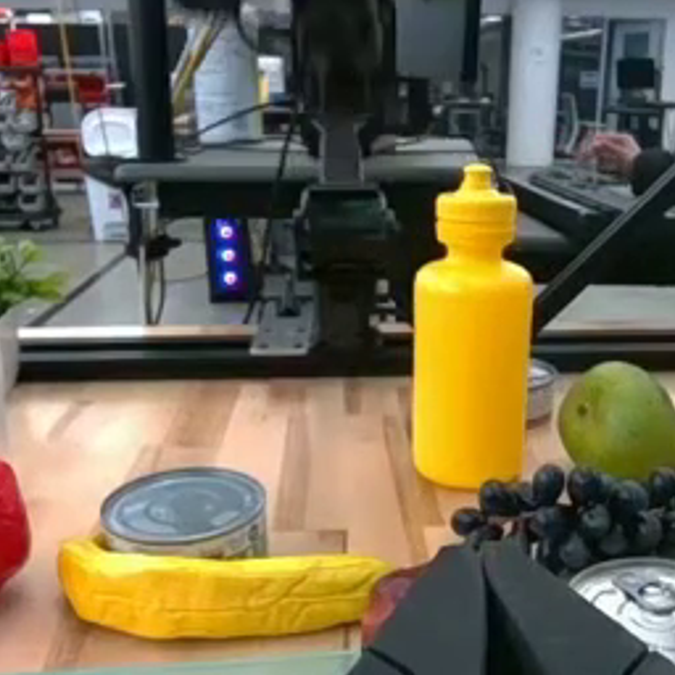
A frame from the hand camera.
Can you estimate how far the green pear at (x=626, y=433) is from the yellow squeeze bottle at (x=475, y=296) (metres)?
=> 0.128 m
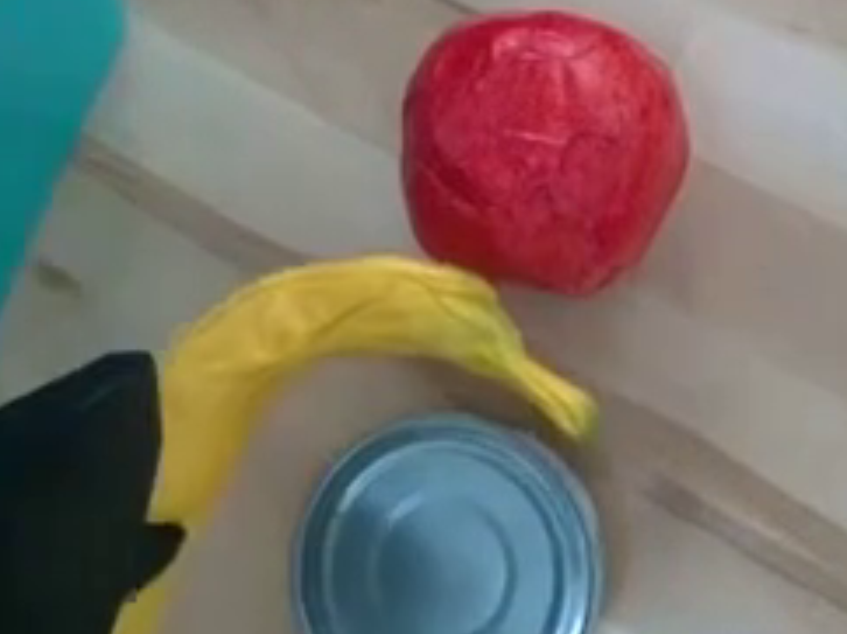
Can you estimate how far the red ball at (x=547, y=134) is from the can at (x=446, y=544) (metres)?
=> 0.117 m
